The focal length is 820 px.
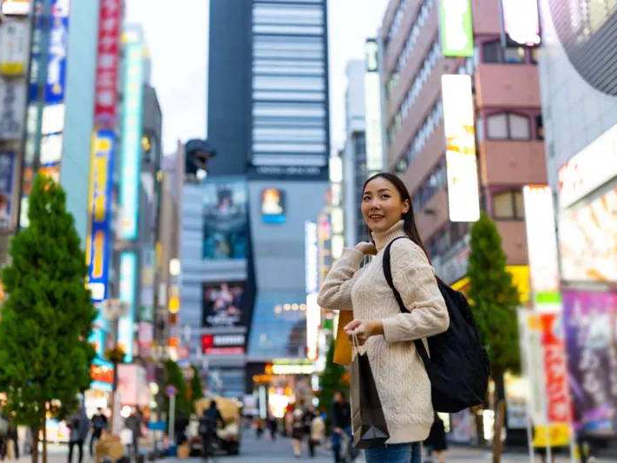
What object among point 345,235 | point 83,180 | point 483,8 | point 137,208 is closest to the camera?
point 483,8

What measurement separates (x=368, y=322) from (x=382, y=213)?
0.52 m

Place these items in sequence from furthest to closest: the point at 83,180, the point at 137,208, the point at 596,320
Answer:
the point at 137,208 > the point at 83,180 > the point at 596,320

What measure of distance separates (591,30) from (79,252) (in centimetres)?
989

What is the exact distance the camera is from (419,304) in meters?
2.71

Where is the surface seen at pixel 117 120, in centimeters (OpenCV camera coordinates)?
(-1174, -683, 5056)

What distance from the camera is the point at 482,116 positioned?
30.5 metres

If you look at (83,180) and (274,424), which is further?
(274,424)

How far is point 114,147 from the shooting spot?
145 feet

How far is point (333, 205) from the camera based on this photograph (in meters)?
79.2

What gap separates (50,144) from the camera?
35753 mm

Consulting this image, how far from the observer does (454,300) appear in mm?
2920

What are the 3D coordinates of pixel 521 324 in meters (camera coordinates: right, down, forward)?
(3.34, 1.46, 12.98)

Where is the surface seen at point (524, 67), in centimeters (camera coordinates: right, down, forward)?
(814, -618, 3115)

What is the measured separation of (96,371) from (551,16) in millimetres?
35113

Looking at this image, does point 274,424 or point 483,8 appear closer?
point 483,8

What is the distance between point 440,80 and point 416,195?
7500mm

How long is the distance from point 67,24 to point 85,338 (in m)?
24.0

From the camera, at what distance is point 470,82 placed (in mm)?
28078

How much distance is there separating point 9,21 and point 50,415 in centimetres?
2454

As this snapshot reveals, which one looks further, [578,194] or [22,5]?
[22,5]

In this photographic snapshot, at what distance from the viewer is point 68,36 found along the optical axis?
36.3 m

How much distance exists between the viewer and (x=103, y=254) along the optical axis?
41.9m
